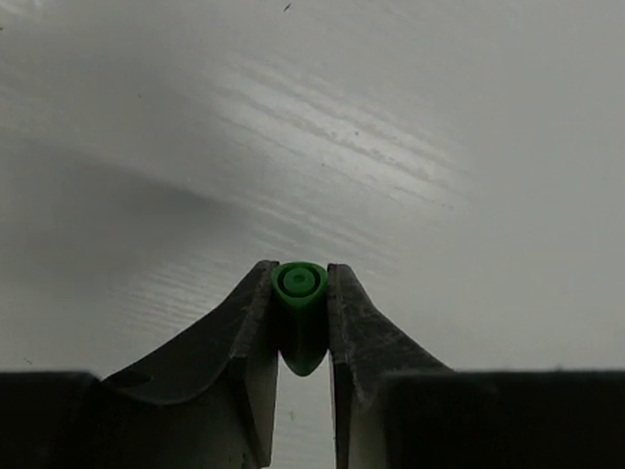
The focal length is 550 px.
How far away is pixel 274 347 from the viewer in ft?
0.398

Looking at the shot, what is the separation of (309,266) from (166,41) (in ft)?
0.247

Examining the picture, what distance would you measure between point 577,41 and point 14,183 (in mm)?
197

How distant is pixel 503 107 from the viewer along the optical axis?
19.8 centimetres

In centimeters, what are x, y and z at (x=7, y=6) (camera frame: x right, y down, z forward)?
(-7.5, -5.6, 13.3)

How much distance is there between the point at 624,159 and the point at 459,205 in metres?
0.086

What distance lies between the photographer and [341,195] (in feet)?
0.603

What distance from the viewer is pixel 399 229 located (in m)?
0.197

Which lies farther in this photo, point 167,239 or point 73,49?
point 167,239

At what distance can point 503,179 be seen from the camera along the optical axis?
208mm

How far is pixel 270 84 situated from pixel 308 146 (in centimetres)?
2.3

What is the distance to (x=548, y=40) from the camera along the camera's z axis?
197 mm

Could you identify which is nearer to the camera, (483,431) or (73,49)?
(483,431)

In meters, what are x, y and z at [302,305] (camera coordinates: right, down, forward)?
(-0.002, 0.015, 0.119)

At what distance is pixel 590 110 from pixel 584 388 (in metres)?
0.213

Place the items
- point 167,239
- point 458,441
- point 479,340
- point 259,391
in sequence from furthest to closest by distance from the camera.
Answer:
point 479,340, point 167,239, point 259,391, point 458,441

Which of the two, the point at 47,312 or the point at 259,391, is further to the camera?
the point at 47,312

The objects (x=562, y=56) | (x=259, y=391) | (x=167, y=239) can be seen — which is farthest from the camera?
(x=562, y=56)

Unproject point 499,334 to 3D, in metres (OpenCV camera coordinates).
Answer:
(0.079, 0.043, 0.233)

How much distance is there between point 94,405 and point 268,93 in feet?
0.448

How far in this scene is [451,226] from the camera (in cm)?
20.5

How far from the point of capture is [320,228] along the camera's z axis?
0.185m

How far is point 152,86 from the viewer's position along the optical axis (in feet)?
0.495
